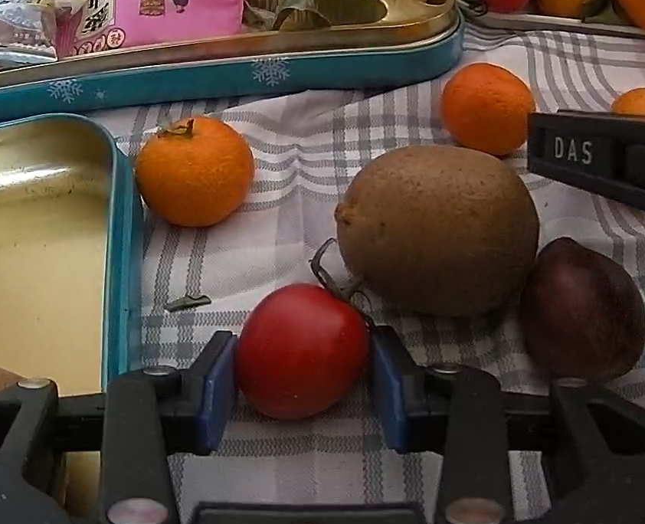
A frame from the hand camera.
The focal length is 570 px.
How far is the surface at 547,47 beyond the red tomato at 301,351 as seen from the camera?
The depth of the surface at 547,47 exceeds that of the red tomato at 301,351 by 13 centimeters.
Can you estimate how far the surface at 547,47 is from the red tomato at 301,351?
Measured in 3D, the distance from the red tomato at 301,351 to the surface at 547,47 is 22 centimeters.
What depth does the camera see the dark purple fruit at 582,310 at?
In camera coordinates, the dark purple fruit at 582,310 has a depth of 14 centimeters.
What is the depth value of the brown kiwi at 437,229?
From where the picture was taken, the brown kiwi at 437,229 is about 15 centimeters away.
Taking depth into account, what's the distance between the dark purple fruit at 582,310 and the brown kiwi at 437,229?
The straight-line distance between the dark purple fruit at 582,310 and the brown kiwi at 437,229 is 5 centimeters.
Range to the surface at 297,117?
The depth of the surface at 297,117 is 24 centimeters.
